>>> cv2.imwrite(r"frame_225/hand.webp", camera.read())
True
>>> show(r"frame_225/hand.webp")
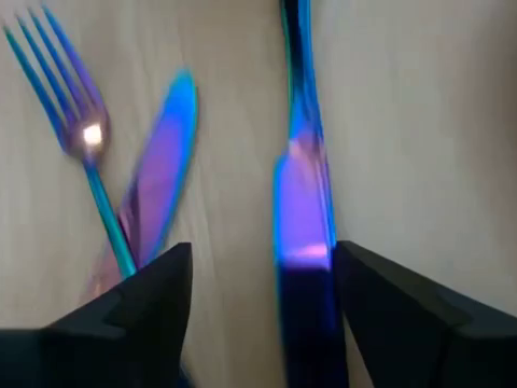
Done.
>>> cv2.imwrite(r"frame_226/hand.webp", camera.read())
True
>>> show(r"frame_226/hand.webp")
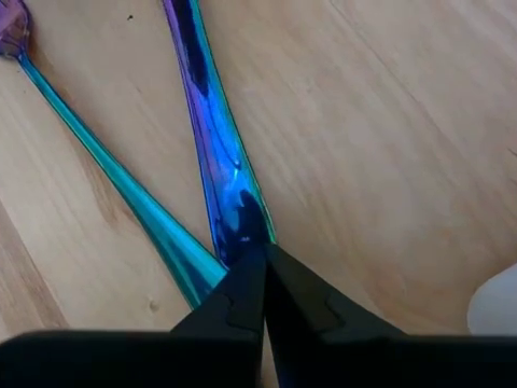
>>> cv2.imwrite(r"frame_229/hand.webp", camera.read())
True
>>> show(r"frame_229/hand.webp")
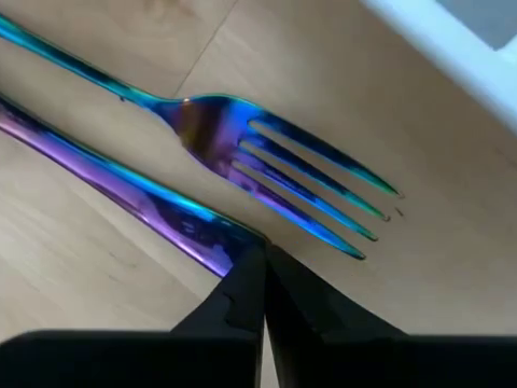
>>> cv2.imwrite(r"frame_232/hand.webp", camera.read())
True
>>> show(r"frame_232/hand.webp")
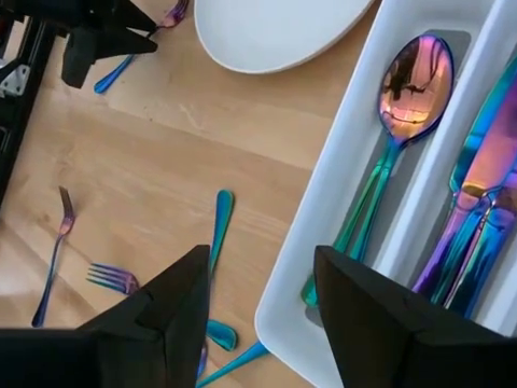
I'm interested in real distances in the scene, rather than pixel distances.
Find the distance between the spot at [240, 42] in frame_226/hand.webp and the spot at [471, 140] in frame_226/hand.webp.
6 centimeters.
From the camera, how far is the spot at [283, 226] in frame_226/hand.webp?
9 centimeters.
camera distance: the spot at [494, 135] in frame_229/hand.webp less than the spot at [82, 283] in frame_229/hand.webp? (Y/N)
Y.
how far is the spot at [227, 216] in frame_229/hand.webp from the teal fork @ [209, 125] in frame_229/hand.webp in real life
3 centimeters.
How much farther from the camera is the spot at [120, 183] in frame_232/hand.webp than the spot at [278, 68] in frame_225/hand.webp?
27 centimeters.
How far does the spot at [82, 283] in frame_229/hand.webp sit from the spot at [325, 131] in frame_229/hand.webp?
9 centimeters.
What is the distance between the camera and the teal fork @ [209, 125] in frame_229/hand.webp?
10 centimeters.
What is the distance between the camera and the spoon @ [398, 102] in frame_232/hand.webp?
24 centimeters.
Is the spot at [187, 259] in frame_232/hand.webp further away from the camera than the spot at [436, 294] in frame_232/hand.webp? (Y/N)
N.
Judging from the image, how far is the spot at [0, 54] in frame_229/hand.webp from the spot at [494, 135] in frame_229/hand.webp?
14 centimeters.
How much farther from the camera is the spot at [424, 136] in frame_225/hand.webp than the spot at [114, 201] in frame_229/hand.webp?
3 centimeters.
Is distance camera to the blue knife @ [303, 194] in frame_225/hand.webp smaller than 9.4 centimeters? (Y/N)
N.
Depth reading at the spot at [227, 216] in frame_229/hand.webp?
10 centimeters.
